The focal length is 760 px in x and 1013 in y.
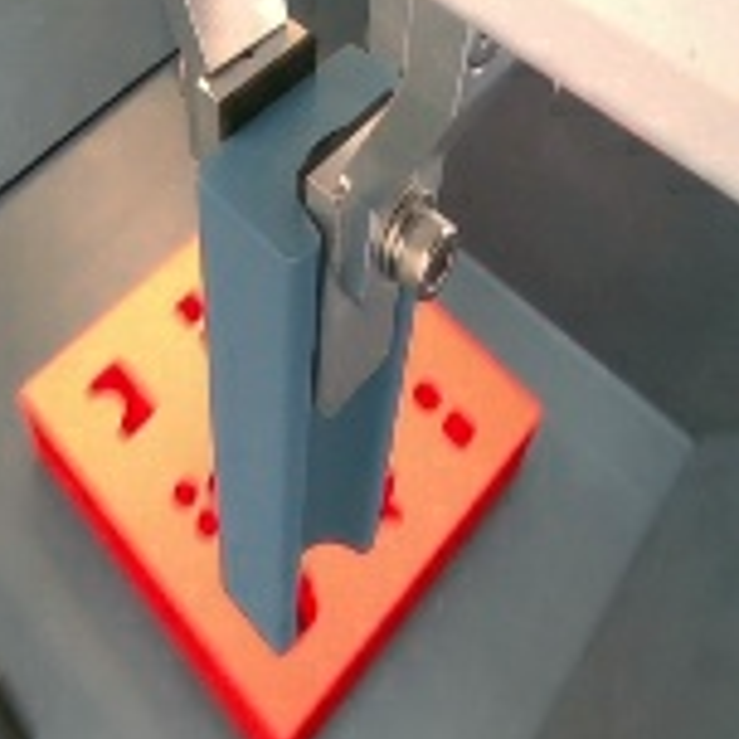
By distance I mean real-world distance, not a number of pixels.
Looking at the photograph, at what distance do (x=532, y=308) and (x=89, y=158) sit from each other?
36.2cm

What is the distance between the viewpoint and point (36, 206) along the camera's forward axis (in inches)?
22.63

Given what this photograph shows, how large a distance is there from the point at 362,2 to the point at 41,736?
44.5cm

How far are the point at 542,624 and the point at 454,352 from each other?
0.454 feet

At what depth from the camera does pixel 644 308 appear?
0.55 metres

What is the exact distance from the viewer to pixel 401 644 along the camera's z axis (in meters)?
0.46

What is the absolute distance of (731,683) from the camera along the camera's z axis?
396mm

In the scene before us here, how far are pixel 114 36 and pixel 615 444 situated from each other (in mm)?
471

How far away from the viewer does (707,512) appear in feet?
1.64

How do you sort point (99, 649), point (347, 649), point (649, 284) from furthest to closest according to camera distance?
point (649, 284) > point (99, 649) > point (347, 649)

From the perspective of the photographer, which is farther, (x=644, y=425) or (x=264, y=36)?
(x=644, y=425)

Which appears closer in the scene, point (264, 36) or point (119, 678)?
point (264, 36)

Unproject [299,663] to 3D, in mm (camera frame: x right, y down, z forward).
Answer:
(-37, 115, 387)

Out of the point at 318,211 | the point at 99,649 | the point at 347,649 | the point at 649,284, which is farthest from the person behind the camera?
the point at 649,284

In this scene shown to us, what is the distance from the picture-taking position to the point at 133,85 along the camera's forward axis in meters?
0.66

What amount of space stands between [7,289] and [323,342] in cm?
48.0

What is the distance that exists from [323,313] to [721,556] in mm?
406

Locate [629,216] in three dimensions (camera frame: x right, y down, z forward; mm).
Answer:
(169, -74, 535)

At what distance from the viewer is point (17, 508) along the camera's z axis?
1.493ft

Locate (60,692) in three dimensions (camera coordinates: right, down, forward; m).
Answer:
(-0.177, 0.139, 0.406)

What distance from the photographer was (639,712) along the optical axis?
1.358 ft

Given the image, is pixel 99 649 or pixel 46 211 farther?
pixel 46 211

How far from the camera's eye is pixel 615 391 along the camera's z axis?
0.57 m
